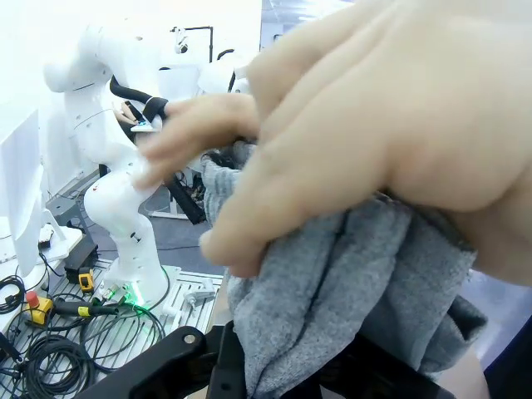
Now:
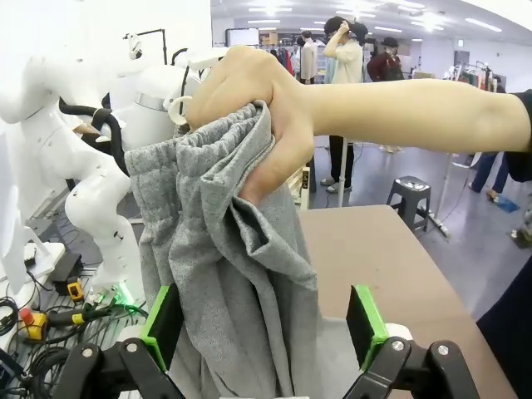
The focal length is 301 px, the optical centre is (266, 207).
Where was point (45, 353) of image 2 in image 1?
[45, 339]
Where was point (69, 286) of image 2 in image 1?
[80, 276]
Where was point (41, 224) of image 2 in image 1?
[64, 203]
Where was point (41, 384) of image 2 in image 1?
[36, 370]
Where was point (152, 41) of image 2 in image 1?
[199, 37]
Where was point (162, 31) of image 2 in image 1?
[210, 28]
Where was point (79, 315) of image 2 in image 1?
[85, 308]
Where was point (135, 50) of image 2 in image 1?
[181, 44]
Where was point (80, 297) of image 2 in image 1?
[89, 288]
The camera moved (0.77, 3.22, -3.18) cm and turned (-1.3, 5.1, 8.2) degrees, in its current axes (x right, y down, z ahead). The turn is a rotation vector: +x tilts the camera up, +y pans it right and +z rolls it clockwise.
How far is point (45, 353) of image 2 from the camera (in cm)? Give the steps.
In image 1: (45, 339)
Lens distortion: too large to triangulate
Estimated depth: about 57.0 cm
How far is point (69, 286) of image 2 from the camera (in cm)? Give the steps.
In image 1: (80, 276)
Lens distortion: too large to triangulate
Estimated depth: about 76.6 cm
